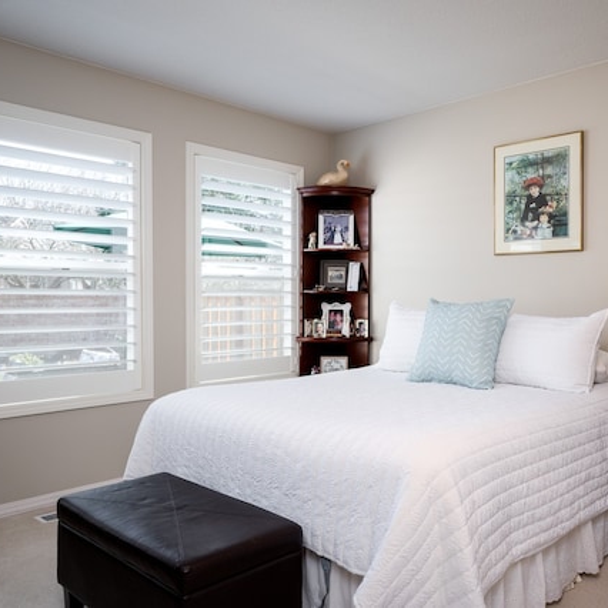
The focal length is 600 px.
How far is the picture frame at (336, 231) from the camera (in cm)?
462.9
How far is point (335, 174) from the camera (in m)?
4.555
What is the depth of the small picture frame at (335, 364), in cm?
462.1
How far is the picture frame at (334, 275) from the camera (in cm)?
470.7
